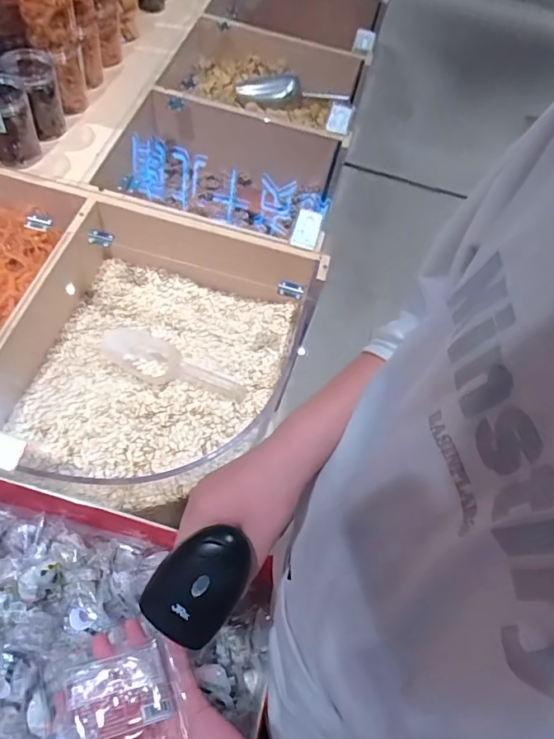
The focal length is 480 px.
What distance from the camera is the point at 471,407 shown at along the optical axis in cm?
26.6

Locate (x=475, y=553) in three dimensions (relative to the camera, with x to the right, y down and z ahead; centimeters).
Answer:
(9.6, 9.1, 23.4)

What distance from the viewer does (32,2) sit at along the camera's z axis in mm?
822

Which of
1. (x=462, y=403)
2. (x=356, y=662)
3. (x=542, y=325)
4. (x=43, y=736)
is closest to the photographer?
(x=542, y=325)

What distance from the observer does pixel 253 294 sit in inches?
35.59

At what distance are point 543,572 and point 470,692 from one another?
0.076 m

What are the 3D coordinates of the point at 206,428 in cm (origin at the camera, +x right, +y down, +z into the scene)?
(-10.9, 9.2, 71.9)

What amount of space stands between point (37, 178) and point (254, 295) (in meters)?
0.413

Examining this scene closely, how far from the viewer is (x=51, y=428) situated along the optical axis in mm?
688

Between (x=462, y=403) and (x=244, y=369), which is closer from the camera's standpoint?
(x=462, y=403)

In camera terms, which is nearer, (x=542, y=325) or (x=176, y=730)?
(x=542, y=325)

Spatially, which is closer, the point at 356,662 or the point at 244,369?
the point at 356,662

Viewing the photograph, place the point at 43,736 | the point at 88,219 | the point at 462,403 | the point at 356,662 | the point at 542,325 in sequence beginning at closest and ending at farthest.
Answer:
the point at 542,325, the point at 462,403, the point at 356,662, the point at 43,736, the point at 88,219

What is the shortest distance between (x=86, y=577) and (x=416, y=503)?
0.422 m

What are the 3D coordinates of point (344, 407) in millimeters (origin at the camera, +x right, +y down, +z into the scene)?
(55, 34, 407)

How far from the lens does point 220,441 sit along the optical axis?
706mm

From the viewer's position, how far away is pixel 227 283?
0.879 m

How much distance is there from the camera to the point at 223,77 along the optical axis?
123.4 centimetres

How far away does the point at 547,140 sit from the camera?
31.7cm

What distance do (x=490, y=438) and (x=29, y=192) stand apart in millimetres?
835

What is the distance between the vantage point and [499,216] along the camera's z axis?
0.340 m

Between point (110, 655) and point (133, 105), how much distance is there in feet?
3.271

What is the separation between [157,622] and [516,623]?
242mm
